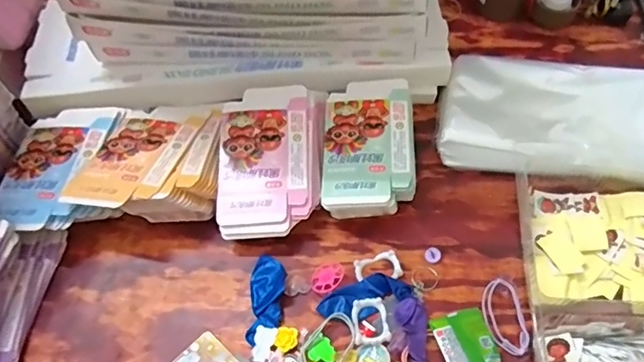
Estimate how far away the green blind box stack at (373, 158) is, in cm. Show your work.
Endpoints: (368, 81), (368, 216)
Real span ≈ 13.8 cm
Span in pixels = 216 - 81 = 135 px
Focal length ≈ 500 px
Depth = focal length · real span / span in pixels = 500 · 13.8 / 135 = 51.1 cm
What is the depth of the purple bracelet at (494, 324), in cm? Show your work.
Endpoints: (493, 279), (516, 356)
Real span ≈ 7.2 cm
Span in pixels = √((516 - 493)² + (356 - 279)²) = 80 px
Depth = focal length · real span / span in pixels = 500 · 7.2 / 80 = 45.0 cm
